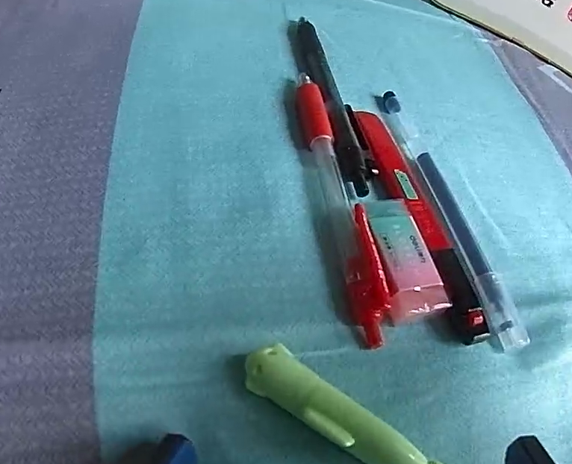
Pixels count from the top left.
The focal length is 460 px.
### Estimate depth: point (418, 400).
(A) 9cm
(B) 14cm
(B) 14cm

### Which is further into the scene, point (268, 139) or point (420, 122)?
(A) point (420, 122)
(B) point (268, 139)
(A) point (420, 122)

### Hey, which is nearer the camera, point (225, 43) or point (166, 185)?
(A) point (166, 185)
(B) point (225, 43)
(A) point (166, 185)

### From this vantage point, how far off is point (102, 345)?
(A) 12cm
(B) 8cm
(A) 12cm

